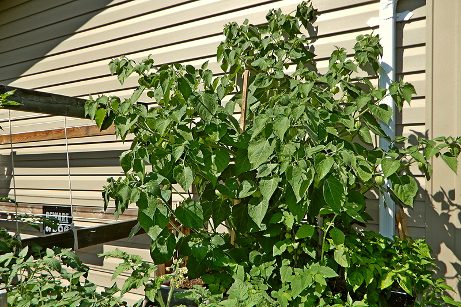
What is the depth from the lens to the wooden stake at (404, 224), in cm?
176.6
